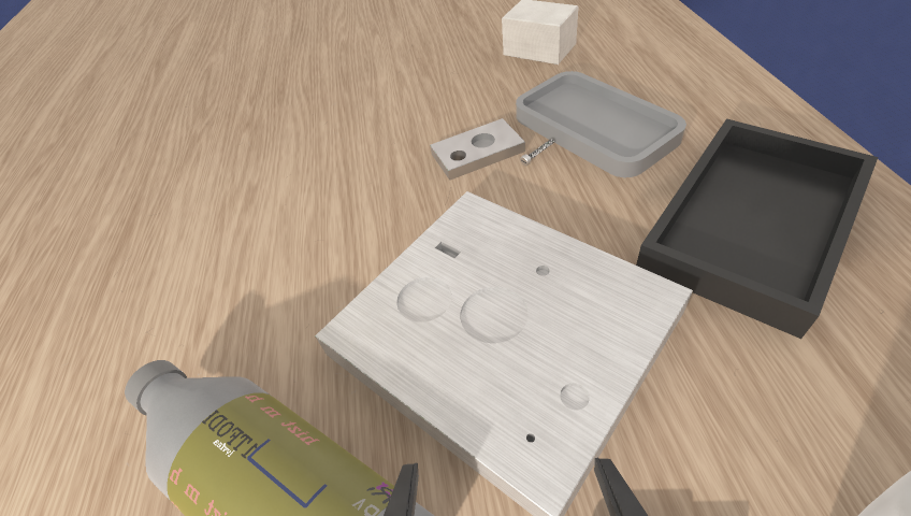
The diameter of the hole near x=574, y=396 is 16 millimeters.
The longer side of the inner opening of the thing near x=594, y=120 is 133 millimeters.
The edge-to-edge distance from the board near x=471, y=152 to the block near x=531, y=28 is 127 millimeters.
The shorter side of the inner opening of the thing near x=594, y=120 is 72 millimeters.
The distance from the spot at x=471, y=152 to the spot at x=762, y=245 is 241 millimeters.
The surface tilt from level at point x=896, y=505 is 87°.
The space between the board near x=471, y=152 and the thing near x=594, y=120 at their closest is 17 millimeters.
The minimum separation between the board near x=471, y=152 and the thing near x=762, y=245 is 141 millimeters.
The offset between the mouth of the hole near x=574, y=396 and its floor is 4 millimeters.
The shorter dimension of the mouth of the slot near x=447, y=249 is 7 millimeters.
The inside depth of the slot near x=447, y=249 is 8 millimeters.
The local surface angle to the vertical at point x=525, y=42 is 0°.
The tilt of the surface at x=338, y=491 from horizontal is 28°.
